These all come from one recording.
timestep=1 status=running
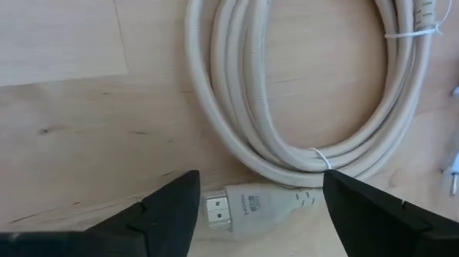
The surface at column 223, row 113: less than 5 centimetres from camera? no
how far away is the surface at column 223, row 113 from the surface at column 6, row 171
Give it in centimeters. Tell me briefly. Roughly 8.0 centimetres in a straight line.
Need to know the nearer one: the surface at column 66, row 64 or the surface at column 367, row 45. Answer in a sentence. The surface at column 66, row 64 is nearer the lens.
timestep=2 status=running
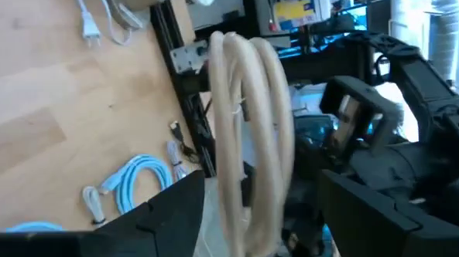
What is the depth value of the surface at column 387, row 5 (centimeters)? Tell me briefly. 318.5 centimetres from the camera.
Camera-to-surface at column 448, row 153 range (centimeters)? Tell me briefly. Looks like 22.3 centimetres.
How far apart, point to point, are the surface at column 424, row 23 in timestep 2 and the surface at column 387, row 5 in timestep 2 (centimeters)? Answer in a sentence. I'd say 52.8 centimetres.
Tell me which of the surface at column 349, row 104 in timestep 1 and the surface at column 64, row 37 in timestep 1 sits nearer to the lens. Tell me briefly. Closer: the surface at column 64, row 37 in timestep 1
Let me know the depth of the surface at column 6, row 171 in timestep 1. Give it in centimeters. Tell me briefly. Roughly 8.5 centimetres from the viewpoint.
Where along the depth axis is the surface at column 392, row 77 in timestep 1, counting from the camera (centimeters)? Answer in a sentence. That's 15.5 centimetres.
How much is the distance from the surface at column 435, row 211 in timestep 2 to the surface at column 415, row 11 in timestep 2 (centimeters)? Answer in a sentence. I get 374.2 centimetres.
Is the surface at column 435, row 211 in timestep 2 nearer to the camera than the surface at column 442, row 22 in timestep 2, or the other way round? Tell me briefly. The surface at column 435, row 211 in timestep 2, I think.
